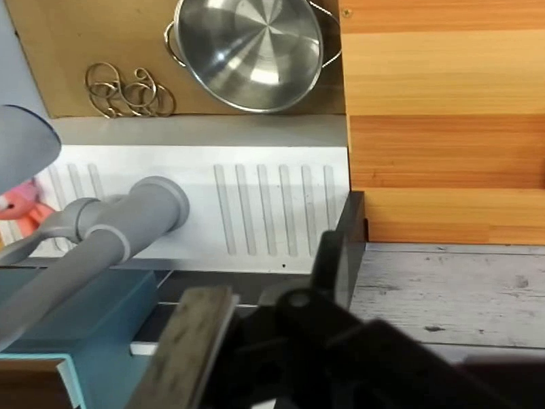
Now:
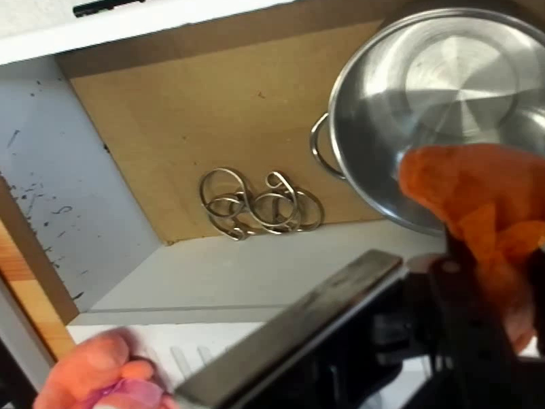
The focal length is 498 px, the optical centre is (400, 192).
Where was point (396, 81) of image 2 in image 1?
[228, 12]
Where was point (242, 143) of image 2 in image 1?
[122, 45]
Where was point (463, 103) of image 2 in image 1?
[268, 35]
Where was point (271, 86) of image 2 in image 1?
[146, 6]
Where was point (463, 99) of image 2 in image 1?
[269, 33]
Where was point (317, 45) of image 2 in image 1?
out of view
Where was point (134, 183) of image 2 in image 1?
[34, 65]
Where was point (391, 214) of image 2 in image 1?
[211, 91]
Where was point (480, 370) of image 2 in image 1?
on the gripper
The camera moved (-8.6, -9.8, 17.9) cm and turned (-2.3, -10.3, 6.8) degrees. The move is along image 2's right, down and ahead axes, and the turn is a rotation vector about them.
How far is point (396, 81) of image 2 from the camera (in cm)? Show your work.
Match in image 1: (228, 12)
Lens distortion: small
Without the rotation = (228, 12) rotated by (2.3, 10.3, -6.8) degrees = (301, 14)
Disparity in x = 301 - 396 = -95 px
Pixels from centre = 301 - 400 = -99 px
Depth = (focal length * move right - pixels from centre * move ahead) / disparity = (498 * (-8.6) - (-99) * 17.9) / (-95) = (-4282.8 - (-1772.1)) / (-95) = -2510.7 / (-95) = 26.4 cm
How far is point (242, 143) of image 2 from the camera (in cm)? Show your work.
Match in image 1: (122, 45)
Lens distortion: small
Without the rotation = (122, 45) rotated by (2.3, 10.3, -6.8) degrees = (212, 63)
Disparity in y = 63 - 143 = -80 px
Pixels from centre = 63 - 192 = -129 px
Depth = (focal length * move down - pixels from centre * move ahead) / disparity = (498 * (-9.8) - (-129) * 17.9) / (-80) = (-4880.4 - (-2309.1)) / (-80) = -2571.3 / (-80) = 32.1 cm
